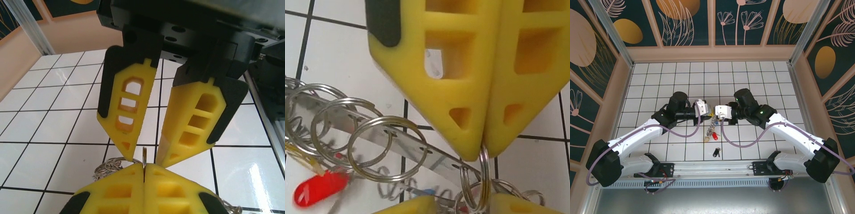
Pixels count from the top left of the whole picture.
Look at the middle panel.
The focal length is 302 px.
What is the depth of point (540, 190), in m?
0.332
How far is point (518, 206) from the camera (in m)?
0.081
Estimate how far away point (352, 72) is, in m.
0.290
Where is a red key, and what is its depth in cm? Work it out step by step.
Position in the image: (318, 189)
Opposite edges: (314, 176), (326, 198)
Size in the image = √((326 − 314)² + (198 − 176)²) = 25 px
True size ≈ 2.0 cm
Distance = focal length × true size ÷ size in the image = 302 × 2.0 ÷ 25 = 24.2 cm
